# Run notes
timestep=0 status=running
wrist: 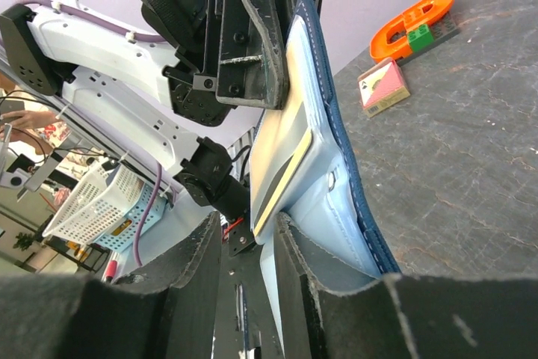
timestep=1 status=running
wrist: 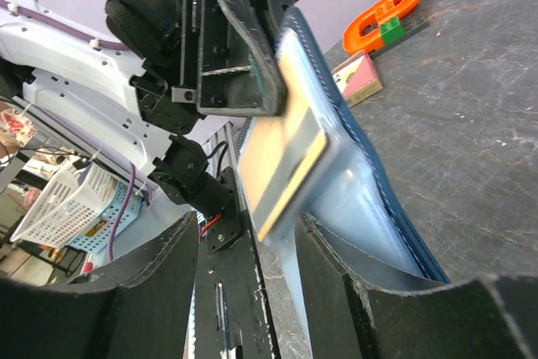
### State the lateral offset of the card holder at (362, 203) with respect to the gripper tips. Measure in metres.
0.039 m right.

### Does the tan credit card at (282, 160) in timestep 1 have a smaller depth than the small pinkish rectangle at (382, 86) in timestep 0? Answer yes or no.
Yes.

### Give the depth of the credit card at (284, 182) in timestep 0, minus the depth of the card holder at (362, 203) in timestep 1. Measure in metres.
0.036 m.

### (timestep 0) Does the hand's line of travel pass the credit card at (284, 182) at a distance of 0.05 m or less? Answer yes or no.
Yes.

